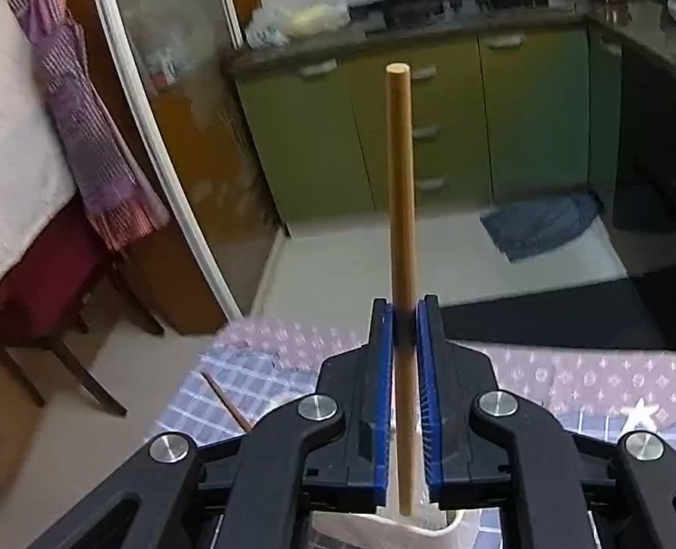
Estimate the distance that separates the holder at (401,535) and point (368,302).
The distance is about 4.6 ft.
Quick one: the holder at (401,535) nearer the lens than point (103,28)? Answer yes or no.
yes
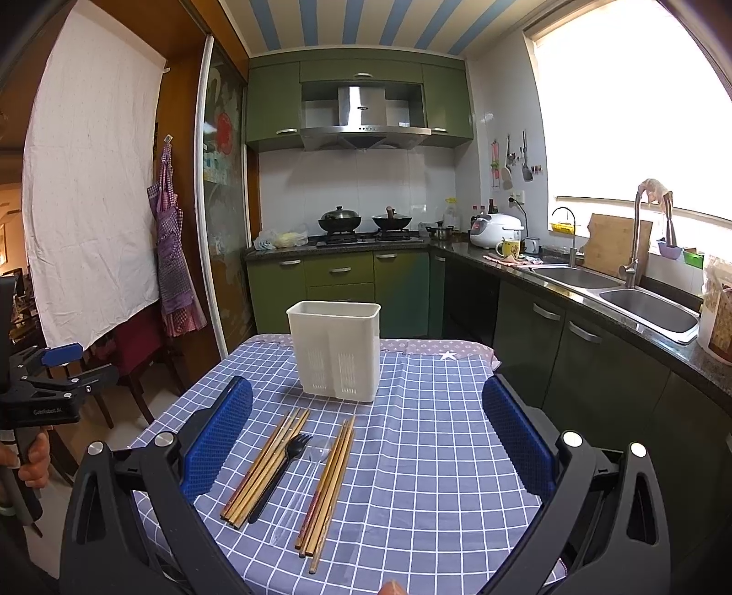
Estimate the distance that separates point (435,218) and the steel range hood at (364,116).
The distance is about 3.5 ft.
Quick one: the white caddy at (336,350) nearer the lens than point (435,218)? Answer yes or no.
yes
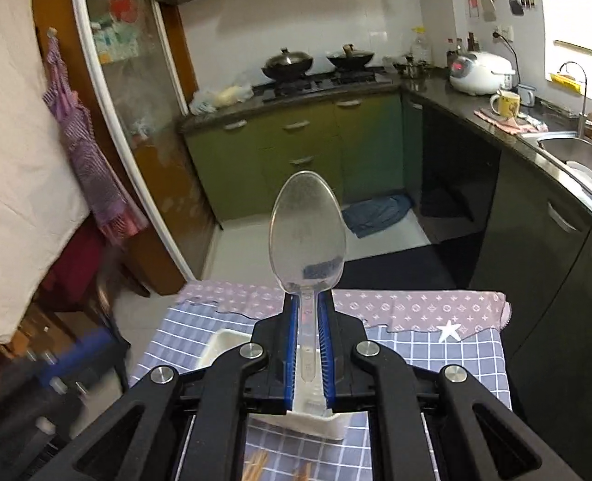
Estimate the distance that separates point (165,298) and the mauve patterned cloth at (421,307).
The distance is about 5.0 ft.
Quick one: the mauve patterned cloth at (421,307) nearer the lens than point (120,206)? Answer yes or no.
yes
